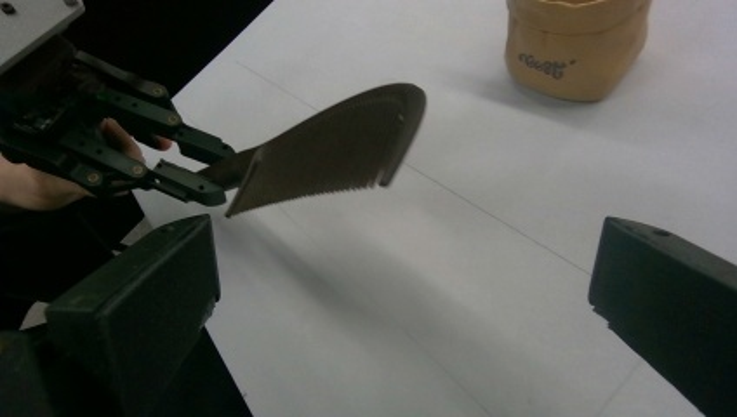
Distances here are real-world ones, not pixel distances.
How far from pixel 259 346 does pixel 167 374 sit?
0.708ft

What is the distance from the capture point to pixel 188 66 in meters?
1.058

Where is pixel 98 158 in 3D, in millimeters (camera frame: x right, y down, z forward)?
(-149, -27, 207)

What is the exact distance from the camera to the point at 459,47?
12.96 inches

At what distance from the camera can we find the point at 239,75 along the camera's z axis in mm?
462

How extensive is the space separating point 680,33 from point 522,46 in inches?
4.27

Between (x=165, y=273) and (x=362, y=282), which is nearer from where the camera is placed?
(x=165, y=273)

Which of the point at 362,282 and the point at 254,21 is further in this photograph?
the point at 254,21

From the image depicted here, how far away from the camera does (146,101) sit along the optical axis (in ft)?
0.744

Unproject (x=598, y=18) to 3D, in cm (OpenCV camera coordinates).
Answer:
(12.2, -10.0, 19.8)

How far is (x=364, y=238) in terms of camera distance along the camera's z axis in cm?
27.6

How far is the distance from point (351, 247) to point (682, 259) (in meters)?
0.220

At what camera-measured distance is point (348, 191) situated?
0.303 m

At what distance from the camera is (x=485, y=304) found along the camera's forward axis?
220 millimetres

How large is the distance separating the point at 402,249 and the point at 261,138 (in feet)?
0.680

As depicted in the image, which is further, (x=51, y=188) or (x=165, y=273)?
(x=51, y=188)

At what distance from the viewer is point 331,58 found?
401 millimetres

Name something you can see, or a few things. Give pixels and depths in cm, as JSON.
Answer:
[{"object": "comb", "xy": [334, 148], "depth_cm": 13.7}]
